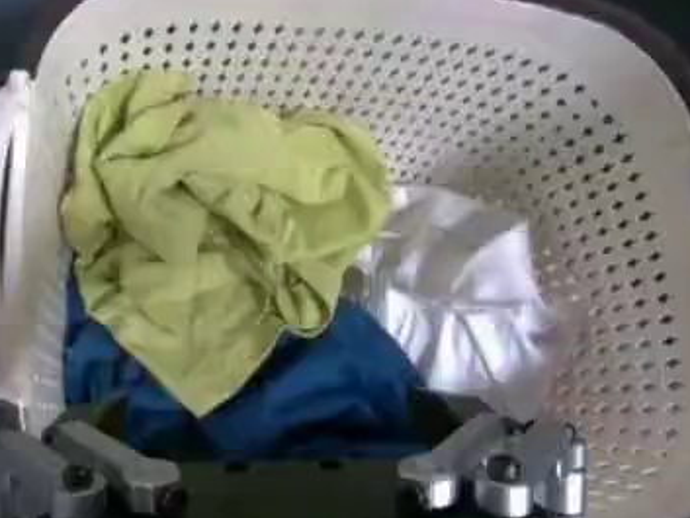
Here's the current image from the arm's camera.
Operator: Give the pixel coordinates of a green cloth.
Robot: (x=206, y=219)
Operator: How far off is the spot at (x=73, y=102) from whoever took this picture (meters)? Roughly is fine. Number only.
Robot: 0.35
